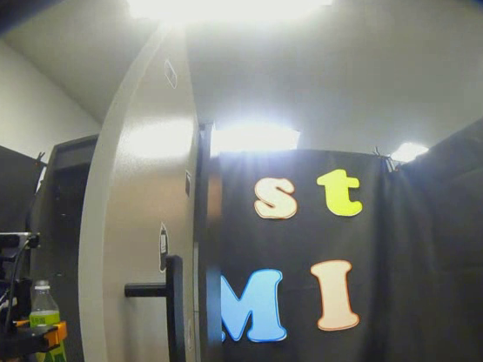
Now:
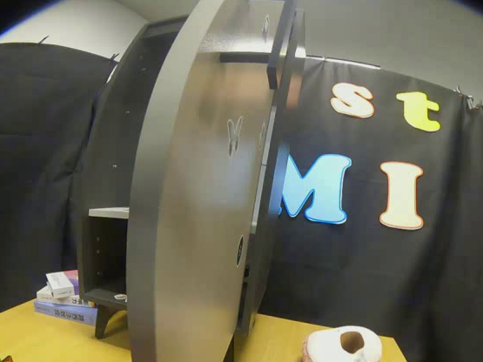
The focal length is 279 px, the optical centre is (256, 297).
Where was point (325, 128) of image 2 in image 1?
[253, 239]
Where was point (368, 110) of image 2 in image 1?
[291, 206]
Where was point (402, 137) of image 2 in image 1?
[327, 230]
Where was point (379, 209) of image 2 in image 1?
[316, 315]
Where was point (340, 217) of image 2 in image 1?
[281, 334]
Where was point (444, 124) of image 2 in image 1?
[366, 202]
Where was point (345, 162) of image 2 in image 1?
[277, 276]
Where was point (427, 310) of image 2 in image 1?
out of view
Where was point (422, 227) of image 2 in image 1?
[359, 323]
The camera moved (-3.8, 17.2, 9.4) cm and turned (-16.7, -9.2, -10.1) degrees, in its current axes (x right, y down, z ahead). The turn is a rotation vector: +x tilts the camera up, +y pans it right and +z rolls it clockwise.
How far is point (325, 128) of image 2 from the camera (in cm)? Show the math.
Match in image 1: (253, 239)
Lens distortion: too large to triangulate
Depth by eye ≈ 80.7 cm
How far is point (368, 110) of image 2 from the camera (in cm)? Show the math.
Match in image 1: (291, 206)
Lens distortion: too large to triangulate
Depth by eye ≈ 77.4 cm
